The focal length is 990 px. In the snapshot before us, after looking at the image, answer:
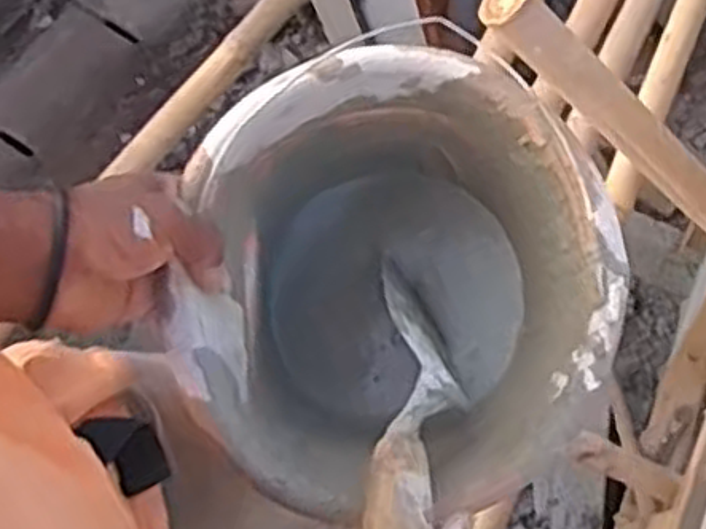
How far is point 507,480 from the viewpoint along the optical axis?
1.831ft

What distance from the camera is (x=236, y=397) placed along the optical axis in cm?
57.1

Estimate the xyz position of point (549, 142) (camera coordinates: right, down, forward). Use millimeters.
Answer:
(116, -72, 577)

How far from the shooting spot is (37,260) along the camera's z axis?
1.645 ft

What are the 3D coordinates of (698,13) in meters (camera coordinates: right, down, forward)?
(0.558, -0.404, 1.509)

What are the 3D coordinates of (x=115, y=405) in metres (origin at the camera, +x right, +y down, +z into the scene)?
(-0.120, 0.071, 0.568)

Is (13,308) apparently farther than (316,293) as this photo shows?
No

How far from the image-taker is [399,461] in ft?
1.766

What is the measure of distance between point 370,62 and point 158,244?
0.157m

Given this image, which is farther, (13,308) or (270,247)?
(270,247)

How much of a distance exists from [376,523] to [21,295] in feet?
0.651

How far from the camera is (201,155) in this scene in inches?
22.26

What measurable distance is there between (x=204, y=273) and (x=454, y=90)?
0.575 ft

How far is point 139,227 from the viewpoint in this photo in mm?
510

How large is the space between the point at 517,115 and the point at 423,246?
0.153 meters

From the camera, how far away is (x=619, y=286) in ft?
1.841

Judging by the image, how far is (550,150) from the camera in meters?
0.579

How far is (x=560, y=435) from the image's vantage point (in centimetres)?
55.6

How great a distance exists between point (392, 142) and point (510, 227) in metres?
0.115

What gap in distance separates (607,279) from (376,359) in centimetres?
18.7
